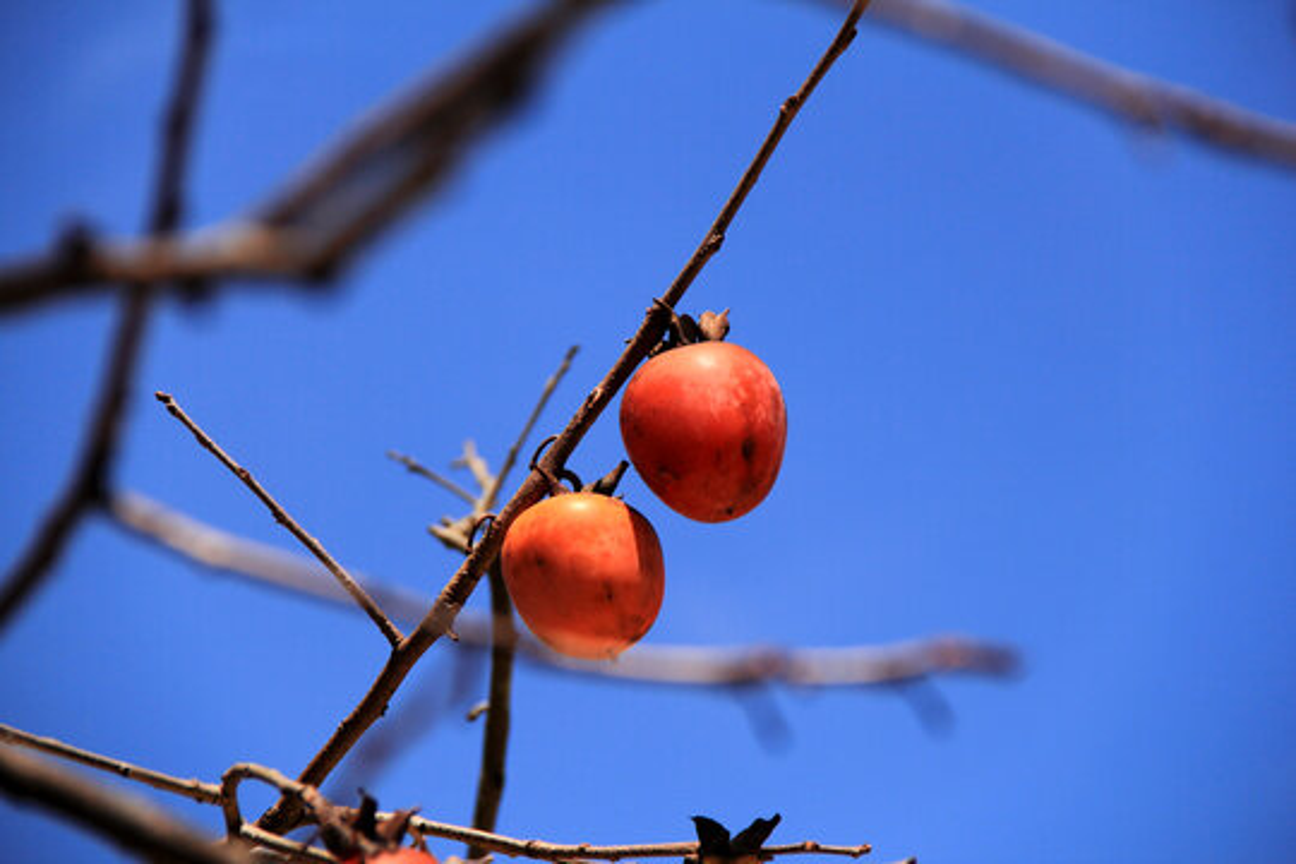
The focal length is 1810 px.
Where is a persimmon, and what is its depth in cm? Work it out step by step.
Location: (706, 428)
Edges: (682, 346), (728, 519)
Span in pixels = sqrt((728 - 682)^2 + (519 - 346)^2) = 179 px
True span: about 6.2 cm
Distance = focal length * true span / span in pixels = 1810 * 6.2 / 179 = 62.7 cm
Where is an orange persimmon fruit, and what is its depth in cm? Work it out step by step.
Location: (584, 574)
Edges: (538, 505), (632, 644)
Span in pixels = sqrt((632 - 538)^2 + (644 - 505)^2) = 168 px
True span: about 5.9 cm
Distance = focal length * true span / span in pixels = 1810 * 5.9 / 168 = 63.6 cm
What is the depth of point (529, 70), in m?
0.313
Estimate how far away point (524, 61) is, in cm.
31.3
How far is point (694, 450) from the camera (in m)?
0.624
